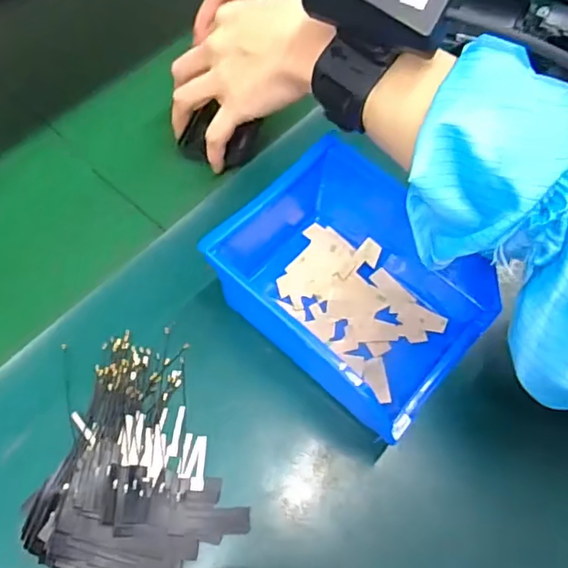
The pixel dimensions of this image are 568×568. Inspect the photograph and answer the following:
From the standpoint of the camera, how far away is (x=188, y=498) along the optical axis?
301 millimetres

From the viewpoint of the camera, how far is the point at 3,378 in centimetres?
32.3

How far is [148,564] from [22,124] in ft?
1.131

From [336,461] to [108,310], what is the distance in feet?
0.540

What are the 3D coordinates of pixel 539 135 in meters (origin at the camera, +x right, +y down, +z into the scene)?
(0.098, -0.057, 0.215)

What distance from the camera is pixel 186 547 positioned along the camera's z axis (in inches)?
11.37

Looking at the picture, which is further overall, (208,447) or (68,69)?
(68,69)

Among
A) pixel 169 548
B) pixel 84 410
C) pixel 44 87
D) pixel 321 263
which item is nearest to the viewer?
pixel 169 548

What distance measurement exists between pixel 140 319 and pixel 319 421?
0.125m

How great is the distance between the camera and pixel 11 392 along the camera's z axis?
319 mm

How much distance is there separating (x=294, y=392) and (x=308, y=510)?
0.066 m

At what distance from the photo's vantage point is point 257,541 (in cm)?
30.8

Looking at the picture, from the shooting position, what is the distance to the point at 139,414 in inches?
12.45

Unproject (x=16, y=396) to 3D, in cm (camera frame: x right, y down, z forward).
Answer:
(-15.3, 6.4, 31.9)

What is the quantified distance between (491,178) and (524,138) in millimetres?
19

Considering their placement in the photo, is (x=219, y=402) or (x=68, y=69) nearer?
(x=219, y=402)

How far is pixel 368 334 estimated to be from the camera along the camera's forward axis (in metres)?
0.343

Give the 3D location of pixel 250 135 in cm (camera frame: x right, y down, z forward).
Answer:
(-2.5, -10.9, 41.2)

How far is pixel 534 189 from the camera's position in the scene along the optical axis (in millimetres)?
216

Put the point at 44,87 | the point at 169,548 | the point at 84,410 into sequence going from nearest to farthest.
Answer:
the point at 169,548 → the point at 84,410 → the point at 44,87

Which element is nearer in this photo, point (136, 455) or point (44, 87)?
point (136, 455)

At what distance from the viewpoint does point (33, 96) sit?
1.521 ft

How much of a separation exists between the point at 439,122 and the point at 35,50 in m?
0.398
